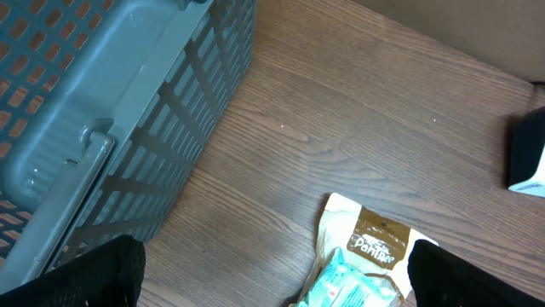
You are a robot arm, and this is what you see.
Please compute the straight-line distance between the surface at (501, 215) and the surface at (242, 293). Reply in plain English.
The distance is about 39.3 cm.
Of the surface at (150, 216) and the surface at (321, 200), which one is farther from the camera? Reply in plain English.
The surface at (321, 200) is the more distant one.
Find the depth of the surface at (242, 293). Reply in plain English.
Around 37.8 cm.
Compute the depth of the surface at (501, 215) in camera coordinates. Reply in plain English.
Roughly 40.3 cm.
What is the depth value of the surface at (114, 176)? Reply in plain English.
I'd say 17.9 cm.
